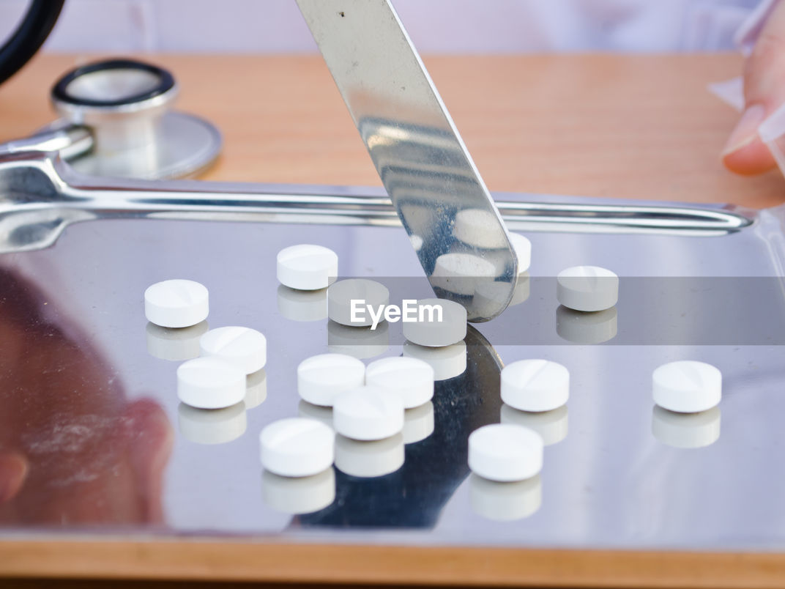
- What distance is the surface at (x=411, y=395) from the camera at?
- 261mm.
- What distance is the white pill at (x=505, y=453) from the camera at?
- 239mm.
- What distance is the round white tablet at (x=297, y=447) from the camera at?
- 239mm.
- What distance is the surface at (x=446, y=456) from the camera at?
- 250mm.
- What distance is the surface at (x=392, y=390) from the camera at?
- 259mm.
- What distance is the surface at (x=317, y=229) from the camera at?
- 330mm.
